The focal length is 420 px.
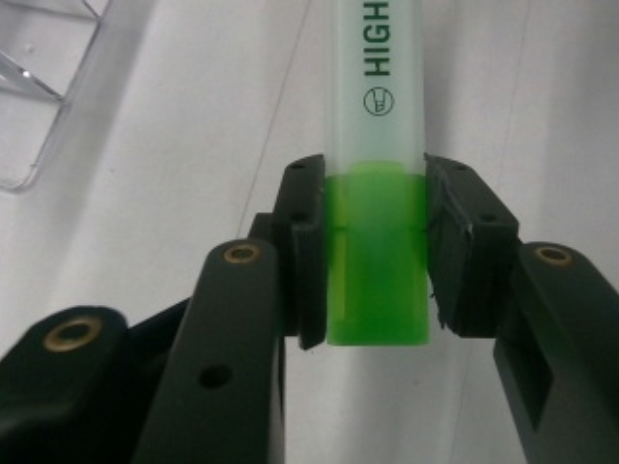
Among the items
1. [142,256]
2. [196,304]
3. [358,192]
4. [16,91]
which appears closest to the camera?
[196,304]

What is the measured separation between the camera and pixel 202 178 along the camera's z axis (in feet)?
0.569

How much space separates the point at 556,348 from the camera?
0.059 metres

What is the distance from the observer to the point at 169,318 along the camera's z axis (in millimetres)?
77

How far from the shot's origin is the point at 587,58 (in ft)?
0.516

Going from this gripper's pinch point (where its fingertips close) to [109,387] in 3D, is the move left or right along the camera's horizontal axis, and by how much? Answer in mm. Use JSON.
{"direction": "left", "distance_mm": 42}

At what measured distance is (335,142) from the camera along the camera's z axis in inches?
3.62

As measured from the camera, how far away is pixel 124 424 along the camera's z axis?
0.064 metres

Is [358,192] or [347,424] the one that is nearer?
[358,192]

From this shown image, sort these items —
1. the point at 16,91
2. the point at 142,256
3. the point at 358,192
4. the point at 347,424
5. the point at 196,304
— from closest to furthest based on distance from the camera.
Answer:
the point at 196,304 → the point at 358,192 → the point at 347,424 → the point at 142,256 → the point at 16,91

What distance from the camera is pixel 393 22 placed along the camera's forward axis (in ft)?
0.309

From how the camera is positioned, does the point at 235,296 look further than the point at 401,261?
No

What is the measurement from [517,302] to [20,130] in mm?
207

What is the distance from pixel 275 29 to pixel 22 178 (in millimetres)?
123

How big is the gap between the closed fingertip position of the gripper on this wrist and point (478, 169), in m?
0.072

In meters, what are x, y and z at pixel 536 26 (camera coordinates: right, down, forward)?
(0.094, -0.085, 0.164)

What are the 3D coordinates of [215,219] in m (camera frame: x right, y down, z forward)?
(-0.036, -0.005, 0.168)

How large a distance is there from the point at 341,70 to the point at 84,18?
0.530 feet

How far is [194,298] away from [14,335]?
0.473ft

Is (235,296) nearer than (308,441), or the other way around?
(235,296)

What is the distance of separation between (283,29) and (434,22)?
65 mm

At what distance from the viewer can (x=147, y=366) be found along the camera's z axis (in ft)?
0.233

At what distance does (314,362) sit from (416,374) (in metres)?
0.036

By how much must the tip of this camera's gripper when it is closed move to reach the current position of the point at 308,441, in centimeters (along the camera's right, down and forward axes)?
(-1.4, 7.6, 3.6)

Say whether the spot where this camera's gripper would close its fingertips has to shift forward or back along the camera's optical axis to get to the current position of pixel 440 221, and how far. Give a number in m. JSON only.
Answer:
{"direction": "back", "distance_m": 0.018}

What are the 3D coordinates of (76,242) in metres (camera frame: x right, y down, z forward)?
(-0.093, 0.004, 0.176)

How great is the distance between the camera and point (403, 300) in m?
0.091
